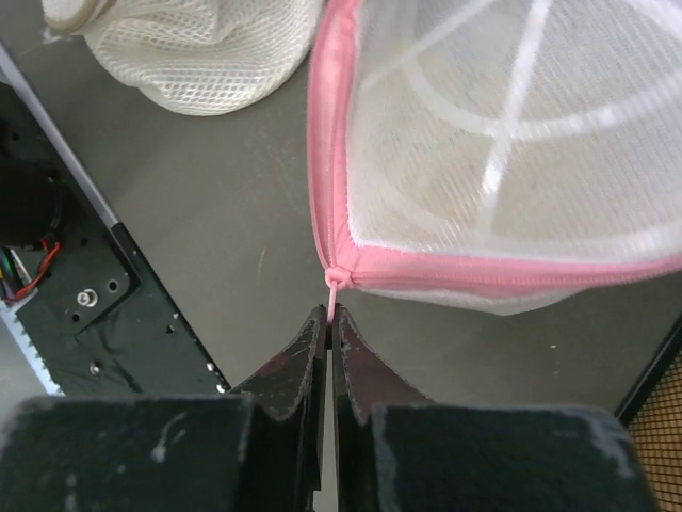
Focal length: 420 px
Of the spot at (308, 385) and the spot at (228, 290), the more distant from the viewpoint is the spot at (228, 290).
Of the spot at (330, 475) and the spot at (444, 321), the more distant from the viewpoint is the spot at (444, 321).
Of the spot at (515, 369) and the spot at (179, 385), the more distant from the viewpoint is the spot at (179, 385).
The distance between the lens and the spot at (252, 283) is 11 inches.
The spot at (330, 475) and the spot at (179, 385) are 9 inches apart.
